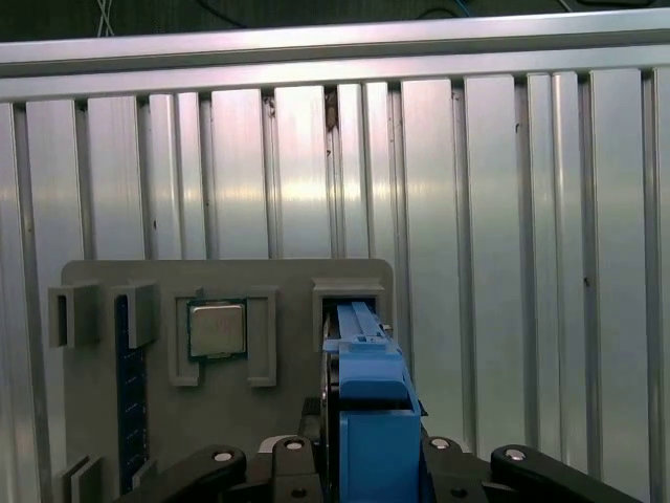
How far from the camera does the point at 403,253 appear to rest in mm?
266

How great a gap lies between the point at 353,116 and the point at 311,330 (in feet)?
0.449

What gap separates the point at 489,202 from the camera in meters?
0.264

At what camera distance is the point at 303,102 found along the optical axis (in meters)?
0.263

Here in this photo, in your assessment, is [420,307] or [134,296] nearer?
[134,296]

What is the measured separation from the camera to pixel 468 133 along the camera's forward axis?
10.35 inches

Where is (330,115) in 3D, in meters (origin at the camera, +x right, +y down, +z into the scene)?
(-0.001, -0.090, 0.266)

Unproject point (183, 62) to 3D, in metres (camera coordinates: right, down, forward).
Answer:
(-0.096, -0.125, 0.265)

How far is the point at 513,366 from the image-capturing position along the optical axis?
0.874 feet

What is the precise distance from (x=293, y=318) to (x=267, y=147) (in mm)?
110

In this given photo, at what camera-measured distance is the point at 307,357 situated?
0.844 ft

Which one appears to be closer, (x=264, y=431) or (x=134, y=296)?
(x=134, y=296)

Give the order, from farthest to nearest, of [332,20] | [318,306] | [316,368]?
[332,20] > [316,368] > [318,306]

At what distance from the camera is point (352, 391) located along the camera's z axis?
0.113 m

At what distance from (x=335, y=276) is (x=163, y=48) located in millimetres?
181

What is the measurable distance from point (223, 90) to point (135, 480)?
241 mm

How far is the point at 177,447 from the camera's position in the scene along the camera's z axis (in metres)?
0.260
